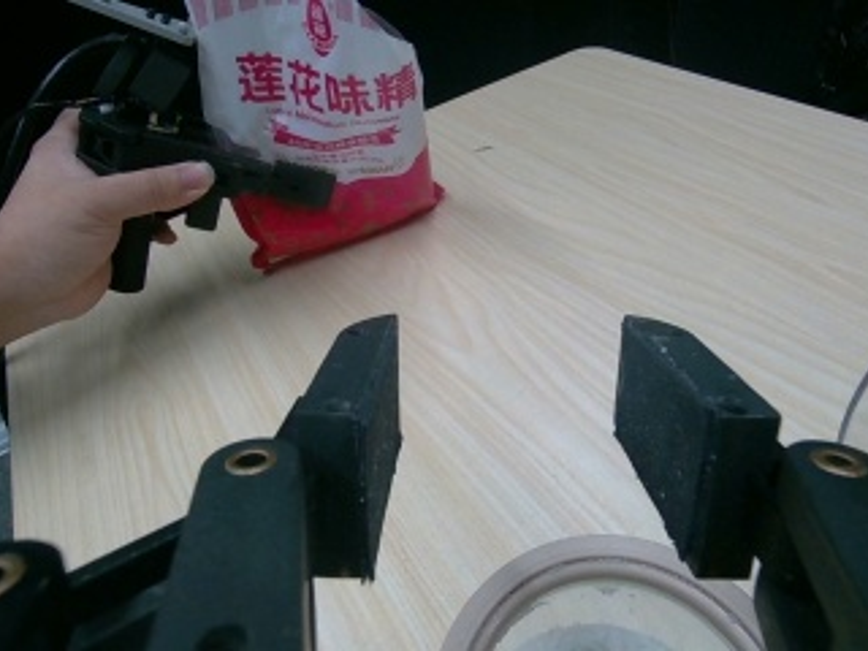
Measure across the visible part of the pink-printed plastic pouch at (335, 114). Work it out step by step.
Actual size ≈ 11.8 cm
Edge pixels: (228, 135), (422, 98)
Size in the image = √((422 − 228)² + (135 − 98)²) = 197 px
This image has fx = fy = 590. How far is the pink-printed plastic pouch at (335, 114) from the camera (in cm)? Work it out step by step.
Depth = focal length × actual size / size in the image = 590 × 11.8 / 197 = 35.3 cm
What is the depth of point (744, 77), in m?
1.42
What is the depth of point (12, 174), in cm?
31.1
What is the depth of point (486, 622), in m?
0.13
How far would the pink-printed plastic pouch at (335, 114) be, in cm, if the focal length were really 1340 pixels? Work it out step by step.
Depth = focal length × actual size / size in the image = 1340 × 11.8 / 197 = 80.3 cm
